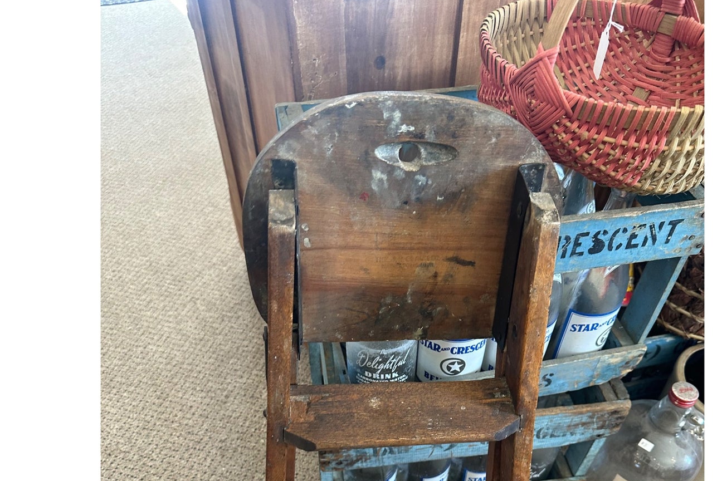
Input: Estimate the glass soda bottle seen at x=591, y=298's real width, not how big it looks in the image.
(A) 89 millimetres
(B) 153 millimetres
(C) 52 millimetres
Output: (A)
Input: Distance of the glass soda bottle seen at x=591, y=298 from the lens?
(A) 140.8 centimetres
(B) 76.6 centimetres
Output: (A)
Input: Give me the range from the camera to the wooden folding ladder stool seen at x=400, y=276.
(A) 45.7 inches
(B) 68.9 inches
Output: (A)
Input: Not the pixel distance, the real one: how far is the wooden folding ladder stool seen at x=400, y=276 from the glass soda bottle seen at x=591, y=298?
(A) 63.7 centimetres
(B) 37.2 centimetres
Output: (B)
